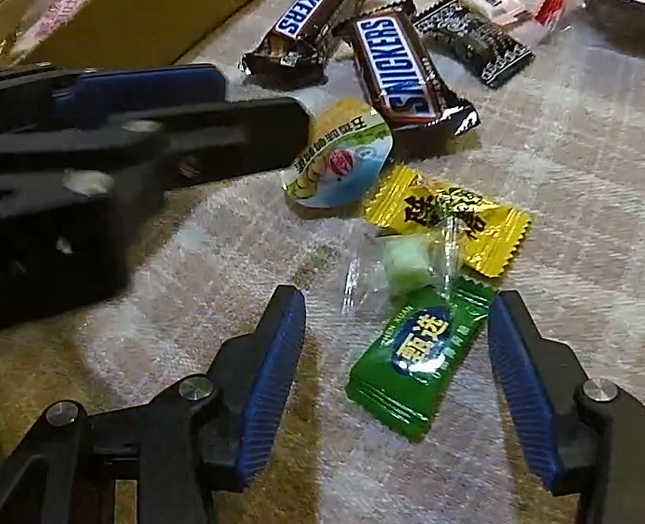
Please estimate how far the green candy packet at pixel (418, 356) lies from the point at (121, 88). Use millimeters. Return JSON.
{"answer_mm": 117}
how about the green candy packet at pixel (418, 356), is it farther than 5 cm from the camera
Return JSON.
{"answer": true}
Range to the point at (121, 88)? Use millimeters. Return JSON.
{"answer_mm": 128}
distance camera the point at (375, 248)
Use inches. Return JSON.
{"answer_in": 5.8}
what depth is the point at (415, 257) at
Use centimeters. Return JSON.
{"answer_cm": 12.9}
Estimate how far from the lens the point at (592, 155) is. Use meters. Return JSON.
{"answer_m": 0.141}
